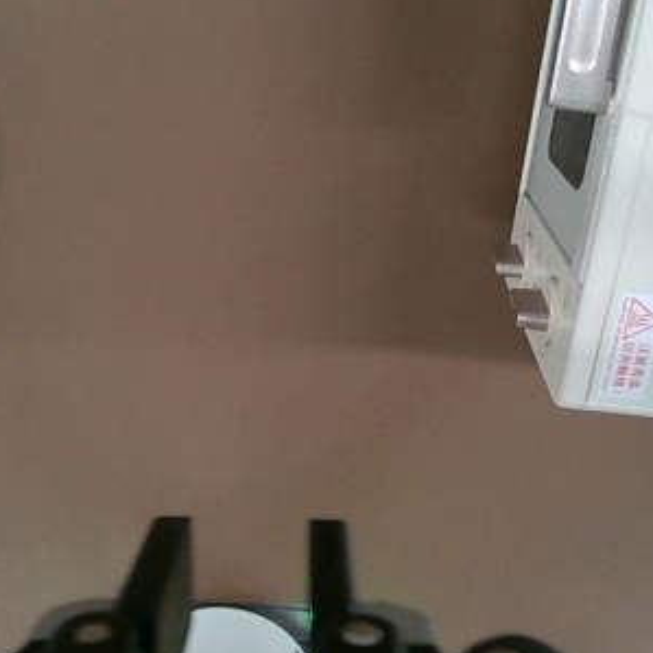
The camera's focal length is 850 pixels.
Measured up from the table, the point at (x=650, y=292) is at 8 in.
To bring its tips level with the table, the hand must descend 17 in.
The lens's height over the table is 22 in.
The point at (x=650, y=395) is 8 in above the table.
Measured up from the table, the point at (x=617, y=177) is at 8 in.
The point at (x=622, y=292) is 8 in above the table.
